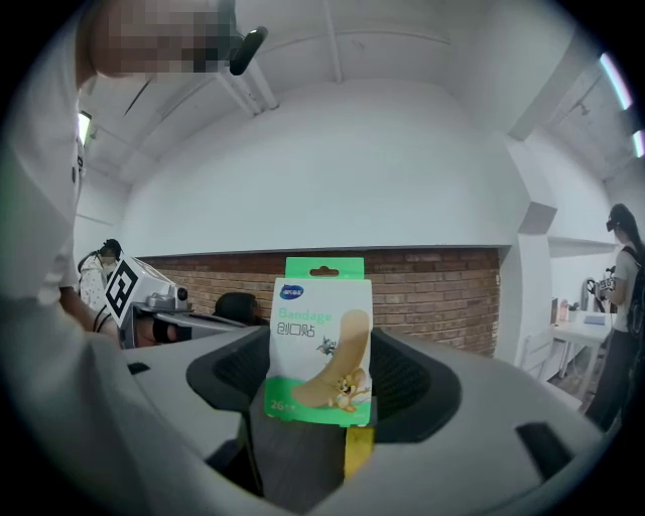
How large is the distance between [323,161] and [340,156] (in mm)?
113

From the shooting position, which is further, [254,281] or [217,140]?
[217,140]

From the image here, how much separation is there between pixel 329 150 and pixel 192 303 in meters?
1.65

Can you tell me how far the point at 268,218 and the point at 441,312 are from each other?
119.4 centimetres

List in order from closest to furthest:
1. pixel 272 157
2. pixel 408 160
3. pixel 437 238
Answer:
pixel 437 238 < pixel 408 160 < pixel 272 157

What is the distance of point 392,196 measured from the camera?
2.512ft

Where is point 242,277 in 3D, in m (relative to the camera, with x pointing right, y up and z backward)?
(-0.599, -0.166, -1.010)

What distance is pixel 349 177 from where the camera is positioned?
824mm

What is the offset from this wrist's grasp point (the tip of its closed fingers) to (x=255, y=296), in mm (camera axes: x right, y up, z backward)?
(-473, -237, -862)

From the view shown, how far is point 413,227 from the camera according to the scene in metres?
0.72

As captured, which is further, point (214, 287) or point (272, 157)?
point (214, 287)

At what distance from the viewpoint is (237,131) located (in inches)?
43.31

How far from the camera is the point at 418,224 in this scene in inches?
28.29

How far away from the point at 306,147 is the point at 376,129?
503 millimetres

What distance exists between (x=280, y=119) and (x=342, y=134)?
2.006 feet

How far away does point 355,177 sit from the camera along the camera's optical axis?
2.685 ft

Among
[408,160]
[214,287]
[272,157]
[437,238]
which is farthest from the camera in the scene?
[214,287]

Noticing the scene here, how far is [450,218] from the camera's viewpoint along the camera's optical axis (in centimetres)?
68.6

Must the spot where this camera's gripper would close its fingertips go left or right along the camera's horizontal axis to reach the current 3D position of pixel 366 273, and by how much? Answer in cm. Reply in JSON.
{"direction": "right", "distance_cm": 24.6}

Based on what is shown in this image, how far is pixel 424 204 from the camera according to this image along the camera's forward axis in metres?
0.73

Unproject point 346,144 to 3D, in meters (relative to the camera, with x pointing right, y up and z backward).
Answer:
(0.136, 0.722, -0.864)

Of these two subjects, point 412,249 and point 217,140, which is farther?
point 217,140

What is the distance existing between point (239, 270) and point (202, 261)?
0.45 meters

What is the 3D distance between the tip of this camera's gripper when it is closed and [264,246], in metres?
0.83

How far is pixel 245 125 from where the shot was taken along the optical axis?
1.09 metres

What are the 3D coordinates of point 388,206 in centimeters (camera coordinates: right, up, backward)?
(33.9, 26.1, -76.2)

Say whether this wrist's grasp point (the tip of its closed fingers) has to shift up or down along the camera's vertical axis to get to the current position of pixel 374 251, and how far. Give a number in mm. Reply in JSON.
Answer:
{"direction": "up", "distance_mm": 72}
